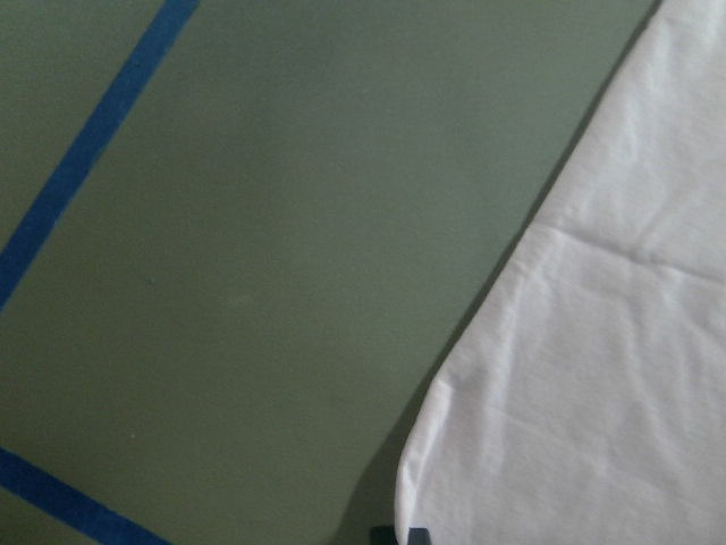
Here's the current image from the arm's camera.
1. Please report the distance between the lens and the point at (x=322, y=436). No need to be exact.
Somewhere near 0.16 m.
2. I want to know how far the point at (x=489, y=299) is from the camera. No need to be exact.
The point at (x=489, y=299) sits about 0.17 m away.
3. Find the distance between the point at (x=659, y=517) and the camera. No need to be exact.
I'd say 0.16 m.
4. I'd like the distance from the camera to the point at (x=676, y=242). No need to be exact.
0.17 m.
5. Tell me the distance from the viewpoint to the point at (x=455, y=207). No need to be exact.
Roughly 0.17 m.
